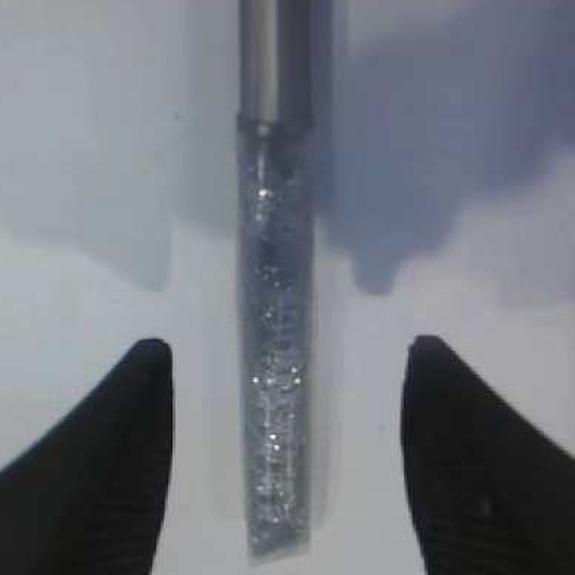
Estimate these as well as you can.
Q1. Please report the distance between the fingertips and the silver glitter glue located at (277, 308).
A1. 25 millimetres

